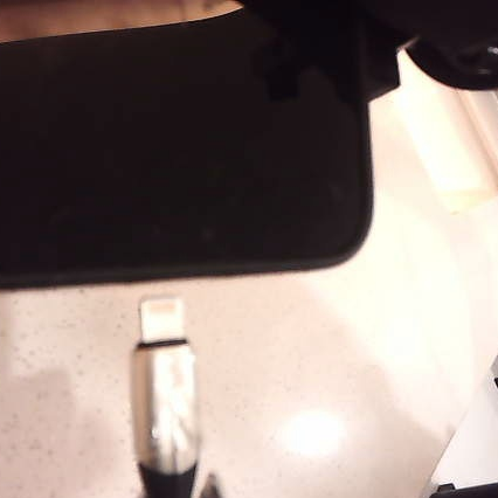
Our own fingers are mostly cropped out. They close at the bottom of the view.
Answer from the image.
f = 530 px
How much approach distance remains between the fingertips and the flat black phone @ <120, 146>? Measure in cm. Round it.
1 centimeter
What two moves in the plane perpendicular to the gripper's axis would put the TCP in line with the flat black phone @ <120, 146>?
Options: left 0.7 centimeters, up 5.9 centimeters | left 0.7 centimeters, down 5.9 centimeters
left 0.7 centimeters, up 5.9 centimeters
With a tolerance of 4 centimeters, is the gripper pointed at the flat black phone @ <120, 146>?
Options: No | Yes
No
